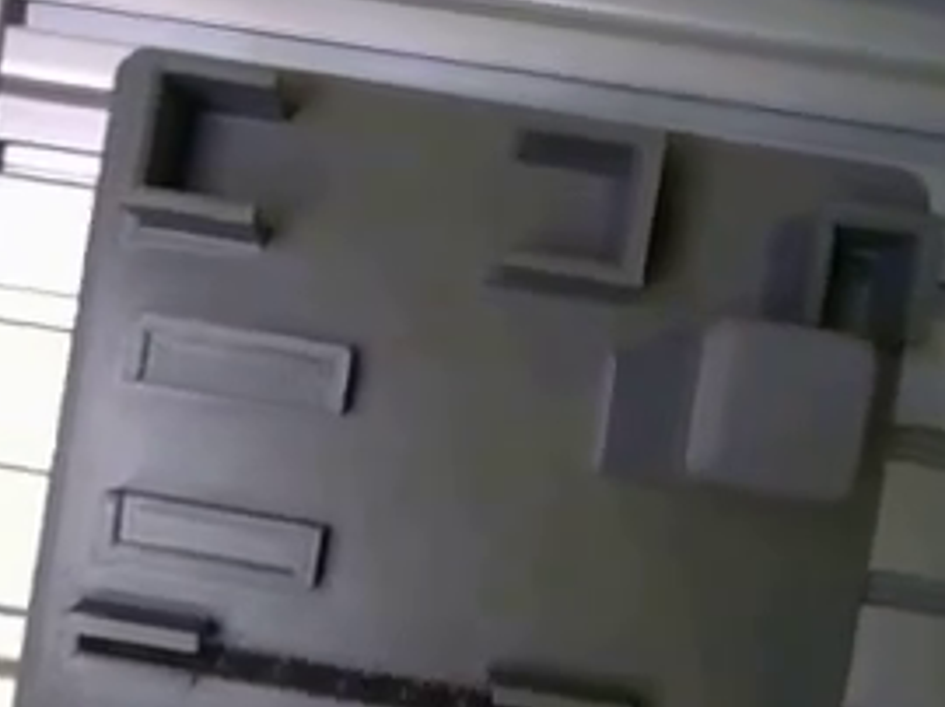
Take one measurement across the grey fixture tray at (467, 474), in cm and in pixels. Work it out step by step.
Actual size ≈ 21.6 cm
Edge pixels: (62, 429), (867, 561)
Apparent size = √((867 - 62)² + (561 - 429)²) = 816 px
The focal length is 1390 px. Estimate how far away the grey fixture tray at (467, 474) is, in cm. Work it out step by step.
Depth = focal length · actual size / apparent size = 1390 · 21.6 / 816 = 36.8 cm
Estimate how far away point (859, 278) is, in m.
0.347
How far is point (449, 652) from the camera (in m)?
0.367
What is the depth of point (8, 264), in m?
0.378
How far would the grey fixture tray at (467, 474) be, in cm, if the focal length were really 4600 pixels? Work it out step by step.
Depth = focal length · actual size / apparent size = 4600 · 21.6 / 816 = 121.8 cm
